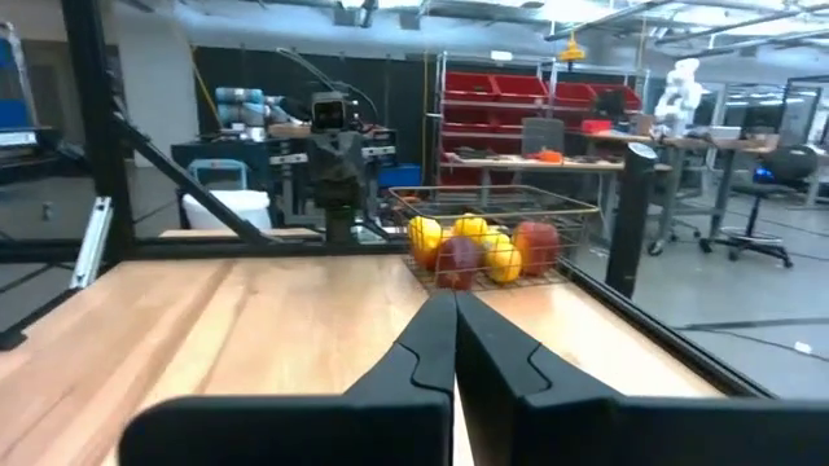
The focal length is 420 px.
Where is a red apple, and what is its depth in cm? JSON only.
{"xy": [536, 241], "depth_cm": 66.5}
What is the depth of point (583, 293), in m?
0.632
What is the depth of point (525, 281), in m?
0.671
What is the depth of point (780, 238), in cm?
401.1
